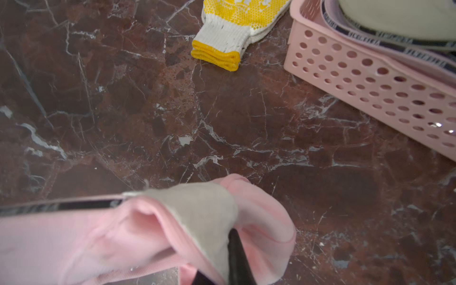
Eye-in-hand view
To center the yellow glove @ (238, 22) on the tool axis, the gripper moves 2.1 centimetres to the right and 13.3 centimetres up.
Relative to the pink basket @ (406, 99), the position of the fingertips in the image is lower.
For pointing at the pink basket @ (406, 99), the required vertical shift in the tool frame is up.
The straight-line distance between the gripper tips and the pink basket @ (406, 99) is 21.0 centimetres.
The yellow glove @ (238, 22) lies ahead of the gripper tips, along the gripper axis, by 22.9 centimetres.
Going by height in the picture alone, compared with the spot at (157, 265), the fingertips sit higher.
